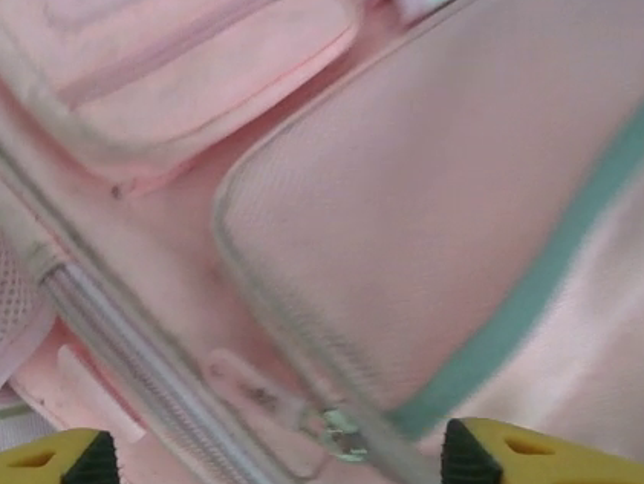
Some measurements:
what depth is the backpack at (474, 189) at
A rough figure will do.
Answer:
The camera is 183 millimeters from the backpack at (474, 189).
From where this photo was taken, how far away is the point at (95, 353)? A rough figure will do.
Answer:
Roughly 161 millimeters.
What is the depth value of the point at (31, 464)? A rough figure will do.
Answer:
Roughly 77 millimeters from the viewpoint.
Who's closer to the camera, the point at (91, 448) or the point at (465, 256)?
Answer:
It's the point at (91, 448).
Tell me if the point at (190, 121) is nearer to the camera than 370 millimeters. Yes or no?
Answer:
Yes.
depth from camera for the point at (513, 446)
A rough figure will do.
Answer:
It's 83 millimeters away.
